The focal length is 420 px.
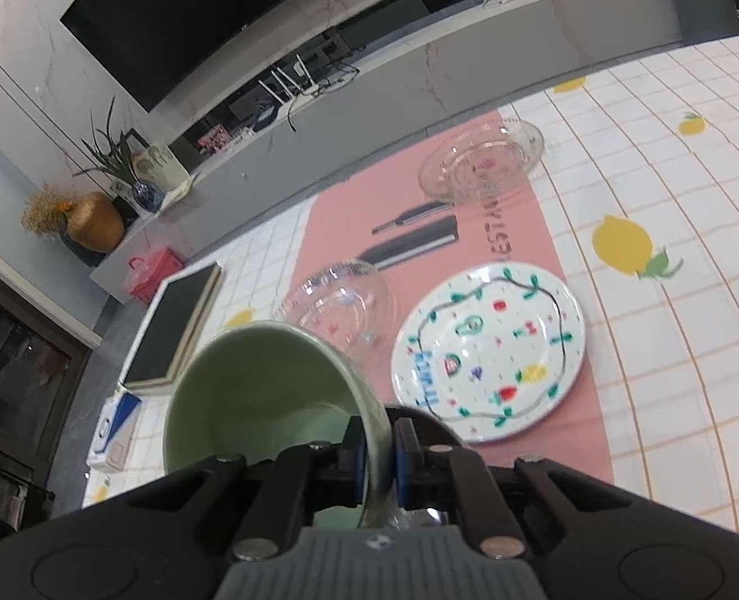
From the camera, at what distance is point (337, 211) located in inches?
22.21

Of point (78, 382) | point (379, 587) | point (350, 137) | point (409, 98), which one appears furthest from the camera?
point (78, 382)

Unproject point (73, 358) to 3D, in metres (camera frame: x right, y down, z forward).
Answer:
(-1.932, 0.345, 2.228)

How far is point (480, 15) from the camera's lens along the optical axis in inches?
47.22

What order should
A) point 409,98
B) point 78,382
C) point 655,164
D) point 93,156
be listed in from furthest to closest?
point 78,382, point 93,156, point 409,98, point 655,164

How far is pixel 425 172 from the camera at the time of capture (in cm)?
47.5

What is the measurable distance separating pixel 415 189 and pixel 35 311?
8.695ft

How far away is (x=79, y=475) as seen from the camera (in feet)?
4.96

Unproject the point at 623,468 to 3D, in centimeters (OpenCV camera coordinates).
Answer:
(14.9, 9.7, 20.0)

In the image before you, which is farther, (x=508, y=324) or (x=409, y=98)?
(x=409, y=98)

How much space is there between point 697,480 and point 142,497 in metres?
0.26

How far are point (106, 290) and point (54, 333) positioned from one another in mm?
475

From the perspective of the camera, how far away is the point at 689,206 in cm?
27.0

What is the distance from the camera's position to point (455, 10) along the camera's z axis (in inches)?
54.22

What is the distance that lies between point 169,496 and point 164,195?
7.132 ft

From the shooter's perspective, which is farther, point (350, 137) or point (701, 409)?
point (350, 137)

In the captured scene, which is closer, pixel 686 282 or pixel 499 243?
pixel 686 282

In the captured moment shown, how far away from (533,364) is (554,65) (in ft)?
4.68

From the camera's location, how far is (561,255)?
0.32 m

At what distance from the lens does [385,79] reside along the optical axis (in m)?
1.36

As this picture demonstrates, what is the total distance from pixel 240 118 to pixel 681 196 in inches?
73.36

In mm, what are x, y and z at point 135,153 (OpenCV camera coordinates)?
(-1213, -777, 1850)

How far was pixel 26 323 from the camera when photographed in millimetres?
1973
